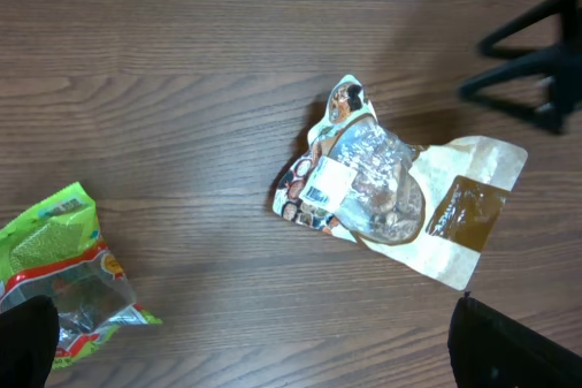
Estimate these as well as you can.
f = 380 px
How much jaw opening does the white barcode label at (324, 191) require in mm?
Answer:
About 40 mm.
Quick check: how far is the snack bag at (399, 197) from the white barcode label at (324, 191) in mm?
Answer:
About 77 mm apart.
